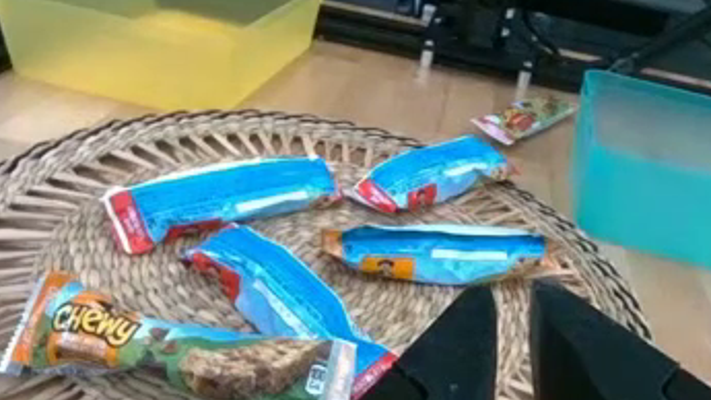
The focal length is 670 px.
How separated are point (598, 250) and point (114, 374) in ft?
0.965

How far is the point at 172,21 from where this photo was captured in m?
0.717

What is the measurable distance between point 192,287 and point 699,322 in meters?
0.288

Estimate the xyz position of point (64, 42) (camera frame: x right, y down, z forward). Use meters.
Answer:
(-0.216, -0.118, 0.523)

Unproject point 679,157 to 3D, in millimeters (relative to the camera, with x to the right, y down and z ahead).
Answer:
(295, -39, 579)

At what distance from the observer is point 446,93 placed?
65.7 cm

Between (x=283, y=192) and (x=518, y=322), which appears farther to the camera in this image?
(x=283, y=192)

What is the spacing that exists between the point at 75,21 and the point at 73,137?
0.365 ft

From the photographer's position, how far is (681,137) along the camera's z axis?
577mm

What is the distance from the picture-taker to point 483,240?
367 millimetres

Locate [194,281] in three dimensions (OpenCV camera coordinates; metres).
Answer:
(-0.078, 0.040, 0.339)

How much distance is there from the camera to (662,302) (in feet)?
1.278

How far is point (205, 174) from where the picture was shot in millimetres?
380

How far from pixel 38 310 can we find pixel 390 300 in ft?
0.524

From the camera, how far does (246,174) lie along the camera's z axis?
39.0cm

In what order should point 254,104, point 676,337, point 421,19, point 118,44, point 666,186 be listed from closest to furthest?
1. point 676,337
2. point 666,186
3. point 118,44
4. point 254,104
5. point 421,19

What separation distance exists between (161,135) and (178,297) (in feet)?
0.577

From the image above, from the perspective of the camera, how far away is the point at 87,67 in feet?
1.737

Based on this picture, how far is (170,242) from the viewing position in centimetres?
36.4

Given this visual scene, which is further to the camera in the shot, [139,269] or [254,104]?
[254,104]

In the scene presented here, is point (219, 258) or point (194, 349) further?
point (219, 258)

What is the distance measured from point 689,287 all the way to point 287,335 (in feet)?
0.876

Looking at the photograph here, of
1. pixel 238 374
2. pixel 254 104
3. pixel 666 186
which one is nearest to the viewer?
pixel 238 374
